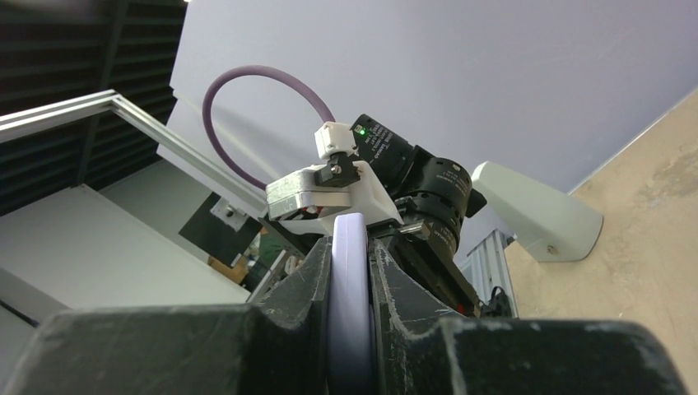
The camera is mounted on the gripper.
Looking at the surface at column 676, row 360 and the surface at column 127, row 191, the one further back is the surface at column 127, row 191.
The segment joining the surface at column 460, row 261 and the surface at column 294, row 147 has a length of fifty-one centimetres.
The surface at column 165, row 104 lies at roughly three hundred twenty-five centimetres from the camera.
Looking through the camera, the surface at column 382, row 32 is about seventy centimetres away.
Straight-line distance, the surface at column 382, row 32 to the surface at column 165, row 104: three hundred seventeen centimetres.
